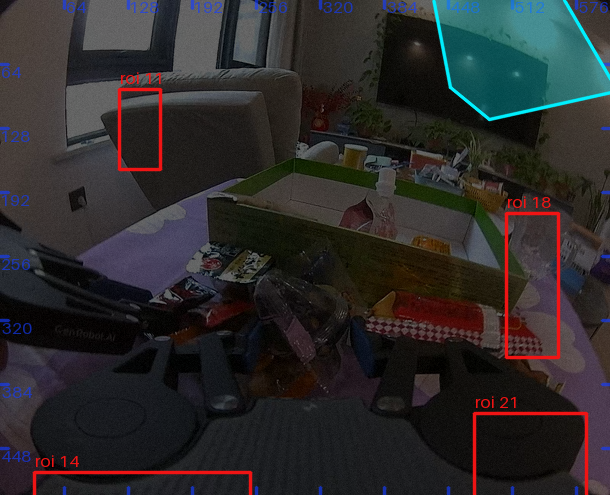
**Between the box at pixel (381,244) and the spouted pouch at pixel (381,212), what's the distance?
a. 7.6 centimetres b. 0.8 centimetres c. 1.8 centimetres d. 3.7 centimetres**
d

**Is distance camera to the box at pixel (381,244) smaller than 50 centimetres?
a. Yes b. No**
a

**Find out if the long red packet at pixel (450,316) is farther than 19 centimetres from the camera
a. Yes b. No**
b

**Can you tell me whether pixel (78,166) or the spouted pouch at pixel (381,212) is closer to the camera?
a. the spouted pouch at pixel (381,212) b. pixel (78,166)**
a

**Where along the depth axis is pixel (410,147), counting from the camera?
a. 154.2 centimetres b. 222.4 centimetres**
b

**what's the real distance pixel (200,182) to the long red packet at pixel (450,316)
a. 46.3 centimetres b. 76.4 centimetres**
b

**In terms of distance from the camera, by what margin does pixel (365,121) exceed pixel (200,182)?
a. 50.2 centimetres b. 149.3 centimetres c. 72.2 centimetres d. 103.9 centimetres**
b

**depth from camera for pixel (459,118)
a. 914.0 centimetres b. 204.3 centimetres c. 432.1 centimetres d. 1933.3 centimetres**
b

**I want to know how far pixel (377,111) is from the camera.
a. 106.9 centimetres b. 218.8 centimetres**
b

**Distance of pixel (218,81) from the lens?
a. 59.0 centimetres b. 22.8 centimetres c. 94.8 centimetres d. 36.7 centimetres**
a

